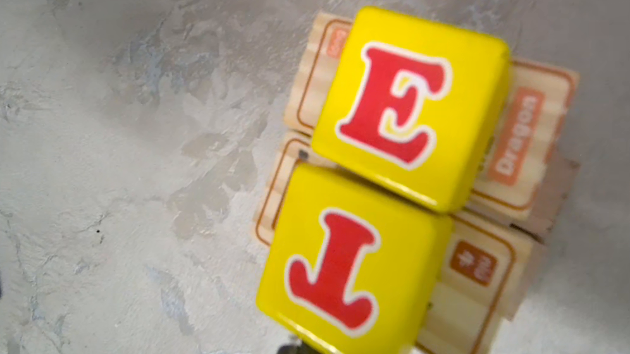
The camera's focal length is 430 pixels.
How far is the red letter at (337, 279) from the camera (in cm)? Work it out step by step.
True span ≈ 1.9 cm
Edge pixels: (317, 314), (371, 225)
Apparent span = √((371 - 317)² + (314 - 225)²) = 104 px
Distance from the camera = focal length · true span / apparent span = 430 · 1.9 / 104 = 7.9 cm
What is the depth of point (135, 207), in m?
0.235
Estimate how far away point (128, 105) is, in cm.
24.7
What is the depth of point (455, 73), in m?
0.073
